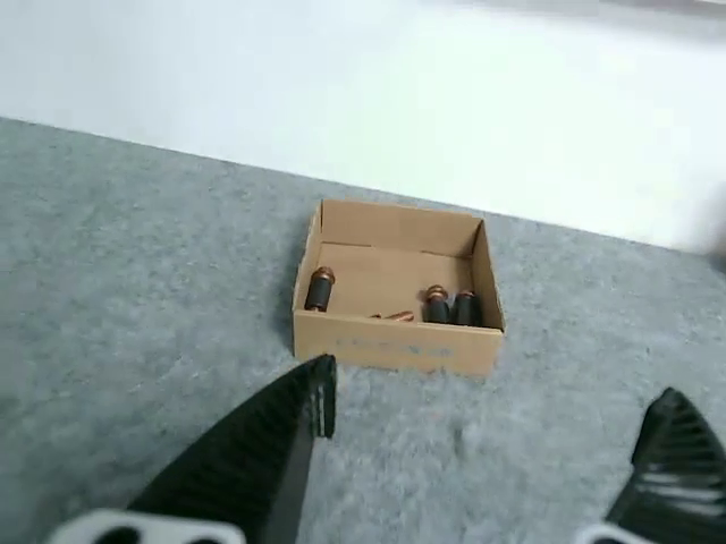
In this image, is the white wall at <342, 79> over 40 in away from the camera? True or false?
False
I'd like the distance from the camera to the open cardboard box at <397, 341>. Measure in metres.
Approximately 0.37 m
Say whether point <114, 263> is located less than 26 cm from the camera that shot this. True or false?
False
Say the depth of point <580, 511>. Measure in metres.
Approximately 0.32 m
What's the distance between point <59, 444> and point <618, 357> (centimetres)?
Approximately 40 cm
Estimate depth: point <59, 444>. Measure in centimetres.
Approximately 31 cm
